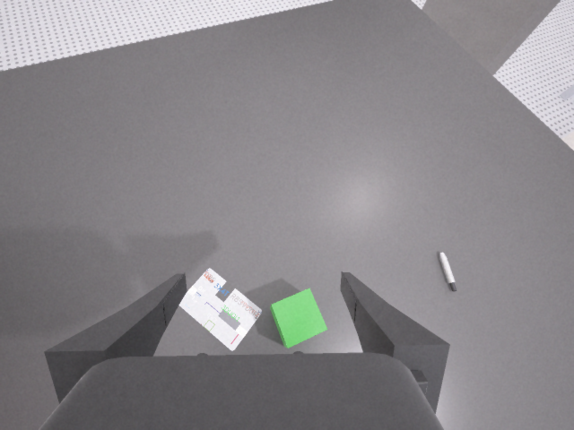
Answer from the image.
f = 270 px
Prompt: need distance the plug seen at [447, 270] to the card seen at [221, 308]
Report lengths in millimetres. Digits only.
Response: 295

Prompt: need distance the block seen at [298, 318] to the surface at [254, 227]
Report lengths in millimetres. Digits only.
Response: 135

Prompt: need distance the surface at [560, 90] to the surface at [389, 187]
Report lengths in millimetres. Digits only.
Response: 2591

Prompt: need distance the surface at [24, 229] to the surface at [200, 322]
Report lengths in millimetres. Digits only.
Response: 253

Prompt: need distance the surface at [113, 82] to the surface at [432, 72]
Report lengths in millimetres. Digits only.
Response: 587

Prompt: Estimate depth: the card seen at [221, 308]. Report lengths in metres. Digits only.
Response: 0.314

